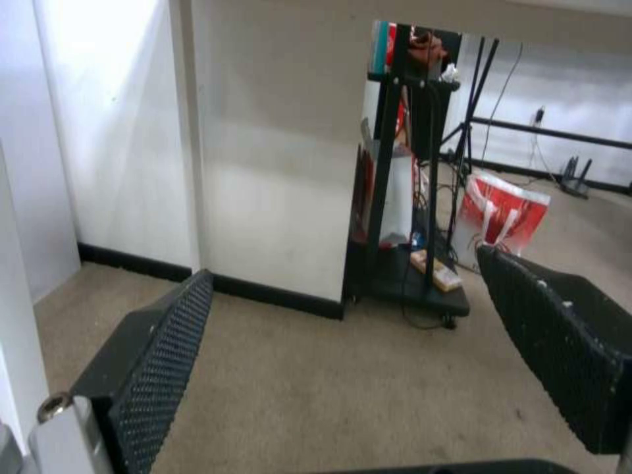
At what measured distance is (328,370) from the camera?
0.856 metres

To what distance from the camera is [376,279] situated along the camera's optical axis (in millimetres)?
1070

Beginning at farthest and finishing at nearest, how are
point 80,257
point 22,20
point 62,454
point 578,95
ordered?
point 578,95
point 80,257
point 22,20
point 62,454

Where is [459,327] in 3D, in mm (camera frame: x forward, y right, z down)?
(1054, 473, 208)

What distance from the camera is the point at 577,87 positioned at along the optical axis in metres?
2.477

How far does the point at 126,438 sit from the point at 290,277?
36.59 inches

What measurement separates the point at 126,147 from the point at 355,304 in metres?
0.794

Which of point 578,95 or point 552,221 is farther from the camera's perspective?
point 578,95

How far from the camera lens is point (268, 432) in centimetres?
70.8

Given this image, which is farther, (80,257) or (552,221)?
(552,221)

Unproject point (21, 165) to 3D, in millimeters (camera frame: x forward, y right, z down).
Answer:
(828, -772, -154)

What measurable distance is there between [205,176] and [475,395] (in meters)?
0.872

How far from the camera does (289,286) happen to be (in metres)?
1.005

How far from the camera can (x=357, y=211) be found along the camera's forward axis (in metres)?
1.189

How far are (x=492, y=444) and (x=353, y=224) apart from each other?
2.204 feet

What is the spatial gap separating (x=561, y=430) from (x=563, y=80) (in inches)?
98.80

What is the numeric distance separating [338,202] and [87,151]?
760 millimetres

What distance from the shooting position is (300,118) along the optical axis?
32.74 inches

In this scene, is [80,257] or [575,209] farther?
[575,209]

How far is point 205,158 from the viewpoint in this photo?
90.4cm

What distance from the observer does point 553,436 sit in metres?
0.778

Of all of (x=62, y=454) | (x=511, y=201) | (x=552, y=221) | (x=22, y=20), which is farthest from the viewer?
(x=552, y=221)

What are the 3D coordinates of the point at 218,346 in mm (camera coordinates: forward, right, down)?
(877, -268, 212)
